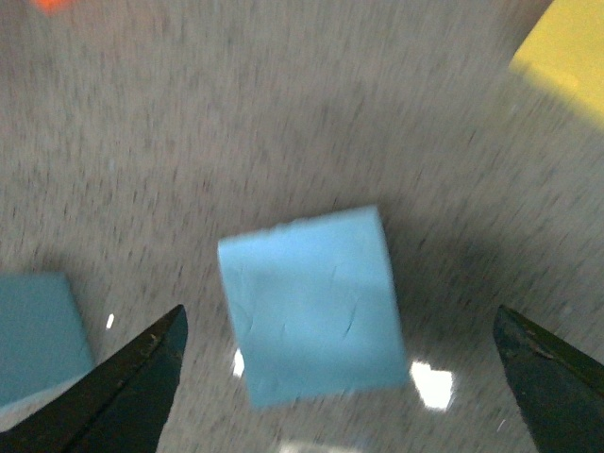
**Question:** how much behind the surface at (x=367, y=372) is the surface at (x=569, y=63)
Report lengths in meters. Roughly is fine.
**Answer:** Approx. 0.04 meters.

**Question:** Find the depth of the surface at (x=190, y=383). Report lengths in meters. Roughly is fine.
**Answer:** Approx. 0.19 meters.

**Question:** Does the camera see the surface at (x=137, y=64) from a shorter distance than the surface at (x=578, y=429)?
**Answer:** No.

